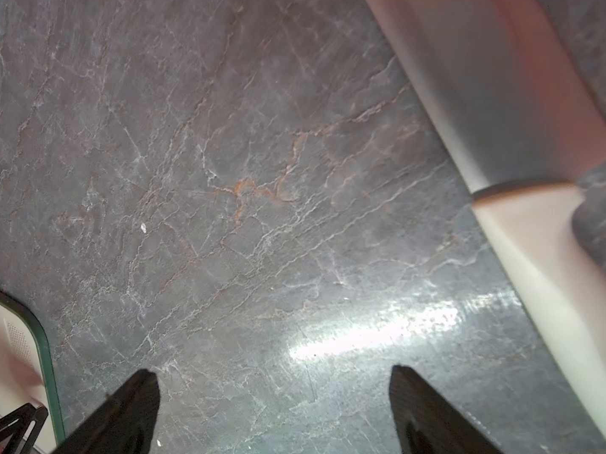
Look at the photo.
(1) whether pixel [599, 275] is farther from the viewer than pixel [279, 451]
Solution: no
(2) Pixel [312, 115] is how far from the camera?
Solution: around 15.3 cm
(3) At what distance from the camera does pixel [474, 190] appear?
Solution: around 14.2 cm
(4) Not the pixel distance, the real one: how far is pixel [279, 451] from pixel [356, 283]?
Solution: around 16.9 cm
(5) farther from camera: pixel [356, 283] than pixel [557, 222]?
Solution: yes
